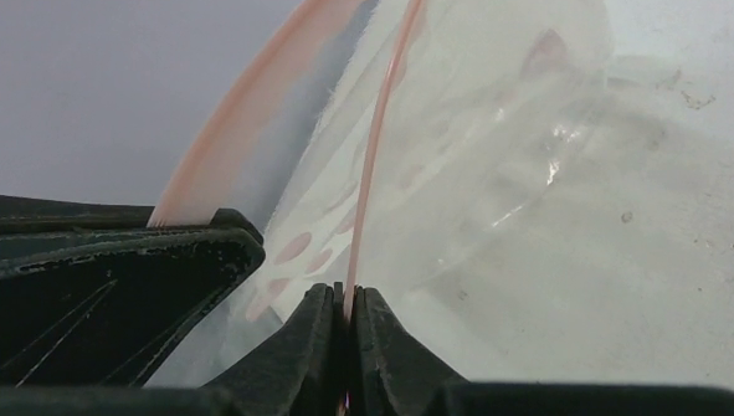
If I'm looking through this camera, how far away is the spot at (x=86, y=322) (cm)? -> approximately 12.6 cm
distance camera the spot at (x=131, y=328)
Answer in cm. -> approximately 13.3 cm
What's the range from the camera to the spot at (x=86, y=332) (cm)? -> approximately 12.7 cm
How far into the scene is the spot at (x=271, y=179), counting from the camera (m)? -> approximately 0.623 m
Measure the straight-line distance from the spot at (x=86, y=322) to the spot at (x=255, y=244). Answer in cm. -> approximately 4.5 cm
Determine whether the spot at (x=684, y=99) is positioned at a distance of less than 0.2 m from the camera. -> no
